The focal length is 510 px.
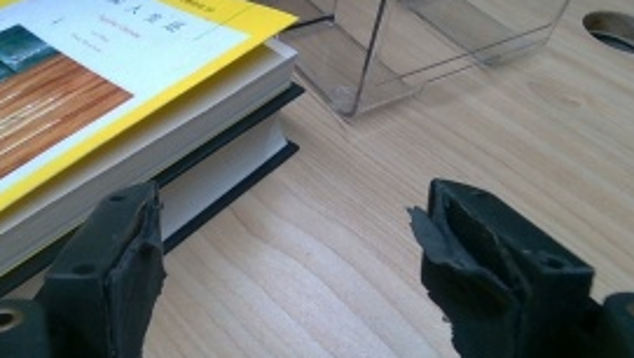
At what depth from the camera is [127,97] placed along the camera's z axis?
0.507ft

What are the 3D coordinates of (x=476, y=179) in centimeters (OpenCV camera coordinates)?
(7.1, 0.0, 24.1)

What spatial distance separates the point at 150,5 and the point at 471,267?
16.4cm

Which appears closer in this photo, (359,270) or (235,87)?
(235,87)

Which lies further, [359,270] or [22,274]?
[359,270]

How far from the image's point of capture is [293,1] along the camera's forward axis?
287 mm

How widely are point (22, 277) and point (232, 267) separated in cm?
7.6

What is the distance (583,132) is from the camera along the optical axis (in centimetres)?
27.5

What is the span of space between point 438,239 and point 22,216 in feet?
0.349

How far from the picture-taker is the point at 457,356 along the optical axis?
0.183 metres

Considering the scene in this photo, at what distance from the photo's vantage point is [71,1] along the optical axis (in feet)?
0.646

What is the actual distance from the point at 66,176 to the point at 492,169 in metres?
0.186

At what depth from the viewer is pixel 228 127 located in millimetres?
188

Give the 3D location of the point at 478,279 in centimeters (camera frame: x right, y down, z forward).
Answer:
(2.5, 1.6, 8.4)

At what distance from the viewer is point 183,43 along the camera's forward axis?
0.175m

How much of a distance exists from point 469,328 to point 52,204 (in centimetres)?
11.1

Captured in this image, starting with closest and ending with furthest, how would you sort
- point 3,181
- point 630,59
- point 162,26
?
point 3,181 < point 162,26 < point 630,59

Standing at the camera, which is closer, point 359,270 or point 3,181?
point 3,181

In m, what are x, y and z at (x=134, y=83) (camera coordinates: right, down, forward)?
(-0.059, -0.031, 0.160)

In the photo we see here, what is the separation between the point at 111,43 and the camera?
17.7cm

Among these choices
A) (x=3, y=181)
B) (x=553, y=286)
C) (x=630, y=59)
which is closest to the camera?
(x=553, y=286)

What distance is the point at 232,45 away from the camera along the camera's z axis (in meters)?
0.173

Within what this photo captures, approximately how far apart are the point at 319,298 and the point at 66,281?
13.2 cm
